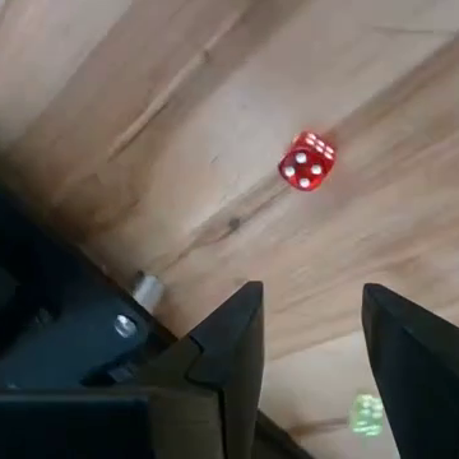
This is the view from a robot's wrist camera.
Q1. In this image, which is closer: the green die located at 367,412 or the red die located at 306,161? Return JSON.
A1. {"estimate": "red die"}

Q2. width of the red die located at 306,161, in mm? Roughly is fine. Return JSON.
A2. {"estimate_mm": 15}

